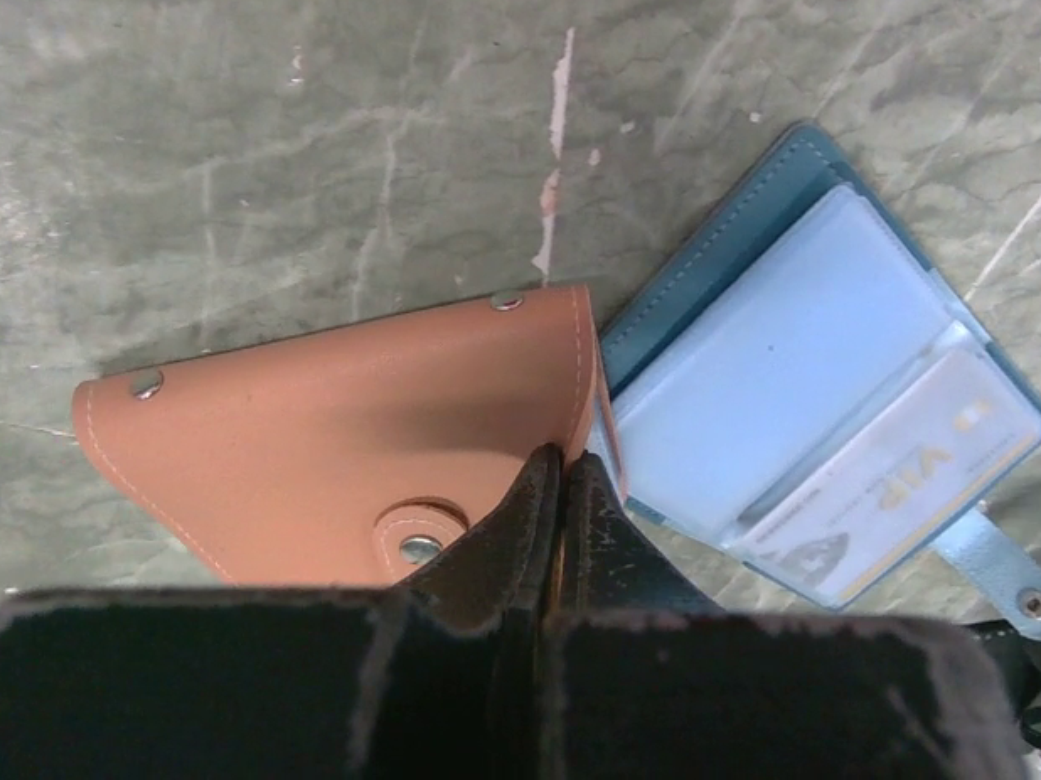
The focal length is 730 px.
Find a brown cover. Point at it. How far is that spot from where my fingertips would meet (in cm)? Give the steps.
Where the fingertips would meet: pixel (572, 465), depth ≈ 14.9 cm
Brown cover: pixel (346, 435), depth ≈ 15.4 cm
Ahead = object depth − fingertip depth = 15.4 − 14.9 = 0.5 cm
Right of the fingertips ≈ -4.8 cm
Down from the fingertips ≈ -0.6 cm
Distance = √(ahead² + right² + down²) = √(0.5² + (-4.8)² + (-0.6)²) = 4.9 cm
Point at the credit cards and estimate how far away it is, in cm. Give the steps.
Pixel: (886, 479)
Edges: (782, 580), (1009, 382)
Size in pixels = √((1009 − 782)² + (580 − 382)²) = 301 px
Actual size ≈ 9.3 cm
Depth = focal length × actual size / size in pixels = 730 × 9.3 / 301 = 22.6 cm
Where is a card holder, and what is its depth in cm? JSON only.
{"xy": [768, 378], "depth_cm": 18.6}
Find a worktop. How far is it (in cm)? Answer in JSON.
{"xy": [312, 140], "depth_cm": 13.6}
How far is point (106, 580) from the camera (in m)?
0.181
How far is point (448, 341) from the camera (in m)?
0.149
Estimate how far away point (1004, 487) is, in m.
0.263
